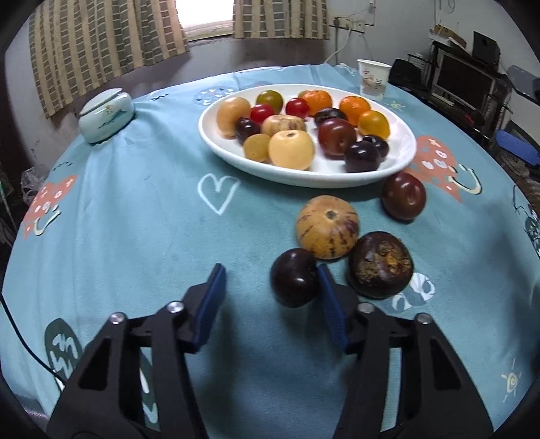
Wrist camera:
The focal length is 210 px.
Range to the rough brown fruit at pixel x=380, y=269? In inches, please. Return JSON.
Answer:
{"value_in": 4.1}
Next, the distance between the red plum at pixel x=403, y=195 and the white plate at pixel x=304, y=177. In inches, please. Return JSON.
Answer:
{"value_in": 3.1}
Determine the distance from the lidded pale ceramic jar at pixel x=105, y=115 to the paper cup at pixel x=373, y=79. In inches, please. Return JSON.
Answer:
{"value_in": 21.0}
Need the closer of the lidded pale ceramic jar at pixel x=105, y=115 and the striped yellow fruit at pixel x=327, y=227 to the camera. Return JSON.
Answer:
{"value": "striped yellow fruit"}
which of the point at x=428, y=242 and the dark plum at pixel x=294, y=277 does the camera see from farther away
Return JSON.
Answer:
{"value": "point at x=428, y=242"}
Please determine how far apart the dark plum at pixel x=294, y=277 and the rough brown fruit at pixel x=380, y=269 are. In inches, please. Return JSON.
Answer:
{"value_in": 2.0}
